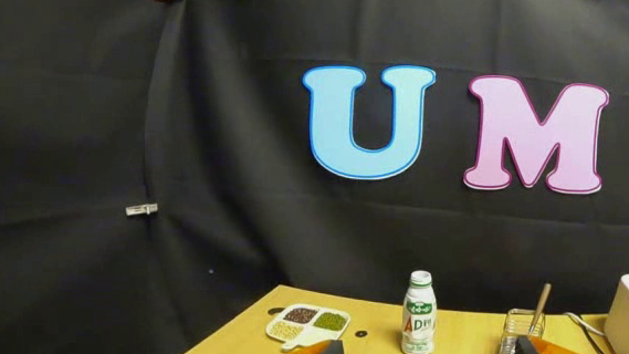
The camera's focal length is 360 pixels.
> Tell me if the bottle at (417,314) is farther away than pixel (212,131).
no
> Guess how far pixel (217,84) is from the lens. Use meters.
0.988 meters
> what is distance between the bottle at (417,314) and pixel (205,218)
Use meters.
0.682 meters
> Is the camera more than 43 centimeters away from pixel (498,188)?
yes
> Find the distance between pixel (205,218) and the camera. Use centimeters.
101.3 centimeters
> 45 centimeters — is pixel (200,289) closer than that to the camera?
no
